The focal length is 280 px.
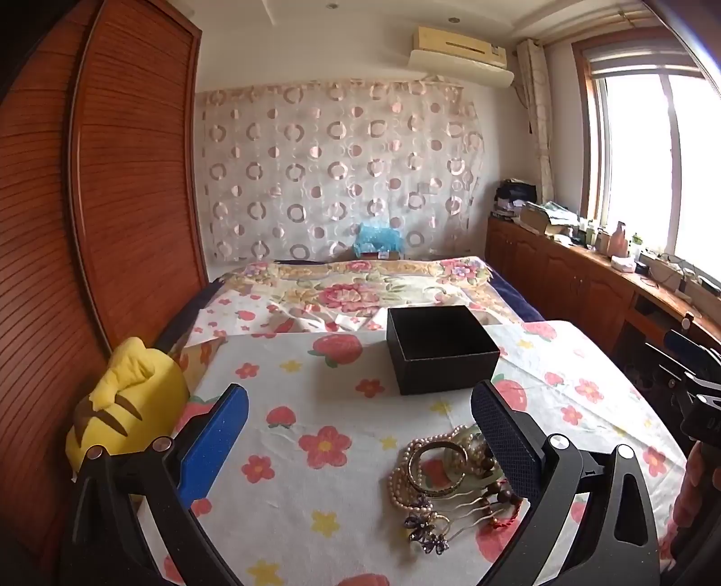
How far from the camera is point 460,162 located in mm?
1930

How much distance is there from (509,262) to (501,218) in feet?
1.35

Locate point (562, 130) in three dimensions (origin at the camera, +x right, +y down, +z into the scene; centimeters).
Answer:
(159.5, -138.6, 141.1)

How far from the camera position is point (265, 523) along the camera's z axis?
18.2 centimetres

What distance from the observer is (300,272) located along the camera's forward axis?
1461 millimetres

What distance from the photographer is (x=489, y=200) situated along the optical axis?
2114 mm

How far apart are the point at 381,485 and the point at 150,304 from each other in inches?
38.96

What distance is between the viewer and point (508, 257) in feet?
6.41

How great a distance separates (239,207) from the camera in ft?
6.49

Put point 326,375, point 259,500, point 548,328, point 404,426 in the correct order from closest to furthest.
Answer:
point 259,500 < point 404,426 < point 326,375 < point 548,328

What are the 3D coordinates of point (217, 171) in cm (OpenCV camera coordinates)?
(-113.3, -108.2, 181.4)

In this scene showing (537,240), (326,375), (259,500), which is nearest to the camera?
(259,500)

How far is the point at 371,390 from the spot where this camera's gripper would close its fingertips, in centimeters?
22.7

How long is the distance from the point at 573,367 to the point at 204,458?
0.50 metres

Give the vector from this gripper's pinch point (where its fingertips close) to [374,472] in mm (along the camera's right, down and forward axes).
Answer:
(15, 129, 109)

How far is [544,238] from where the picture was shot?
151.3 cm

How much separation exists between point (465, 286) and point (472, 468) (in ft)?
4.02

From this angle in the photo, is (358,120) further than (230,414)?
Yes

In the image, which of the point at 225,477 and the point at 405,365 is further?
the point at 405,365

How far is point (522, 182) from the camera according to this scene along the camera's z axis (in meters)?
1.84

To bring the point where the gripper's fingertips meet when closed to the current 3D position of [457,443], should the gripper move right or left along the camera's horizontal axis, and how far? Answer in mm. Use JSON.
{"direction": "right", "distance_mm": 101}

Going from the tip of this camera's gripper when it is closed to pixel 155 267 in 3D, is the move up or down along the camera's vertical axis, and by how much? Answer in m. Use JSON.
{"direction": "up", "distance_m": 0.183}

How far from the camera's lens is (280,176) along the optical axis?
75.23 inches

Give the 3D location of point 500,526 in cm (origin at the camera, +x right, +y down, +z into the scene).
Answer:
(12.8, 19.9, 16.7)

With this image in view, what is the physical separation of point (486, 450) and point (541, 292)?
1772 mm

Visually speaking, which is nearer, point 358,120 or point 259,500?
point 259,500

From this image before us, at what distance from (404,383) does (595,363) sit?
36.3cm
